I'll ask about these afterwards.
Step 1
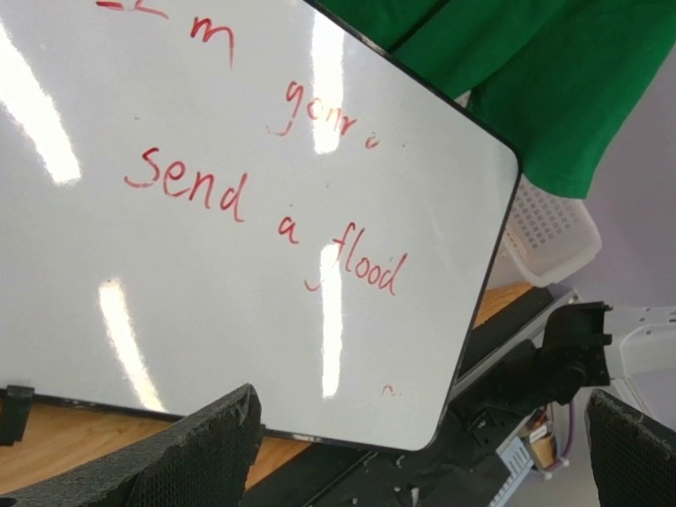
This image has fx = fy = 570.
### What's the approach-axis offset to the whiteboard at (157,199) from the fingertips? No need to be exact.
Approx. 20 centimeters

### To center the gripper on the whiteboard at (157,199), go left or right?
Left

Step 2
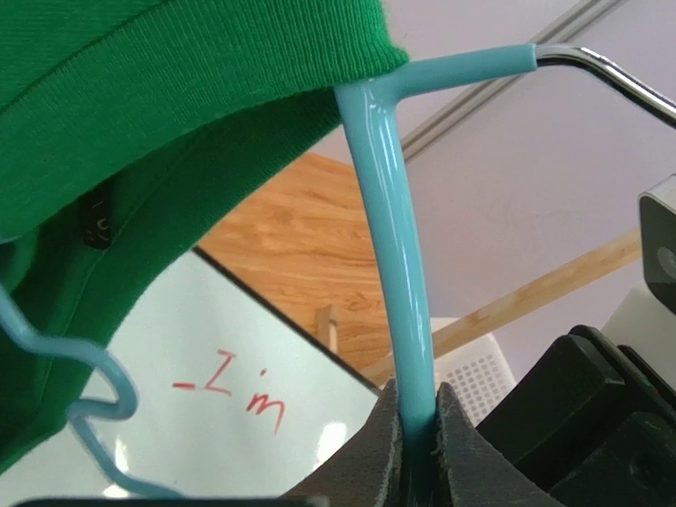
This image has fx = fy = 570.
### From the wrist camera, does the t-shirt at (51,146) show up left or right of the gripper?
Left

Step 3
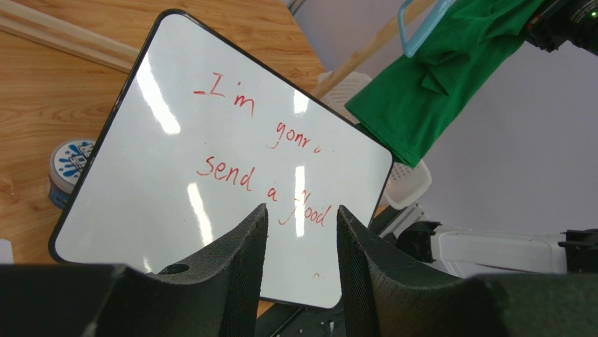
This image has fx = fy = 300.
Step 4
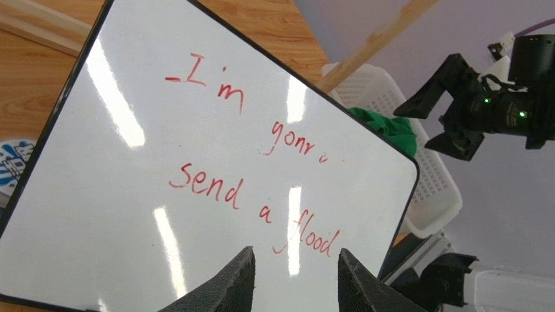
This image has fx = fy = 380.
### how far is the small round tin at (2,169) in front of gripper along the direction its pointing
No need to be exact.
Approx. 13 centimeters

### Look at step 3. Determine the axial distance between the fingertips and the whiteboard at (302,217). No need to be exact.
Approx. 16 centimeters

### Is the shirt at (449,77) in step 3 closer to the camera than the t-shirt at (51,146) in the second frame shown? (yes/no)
No

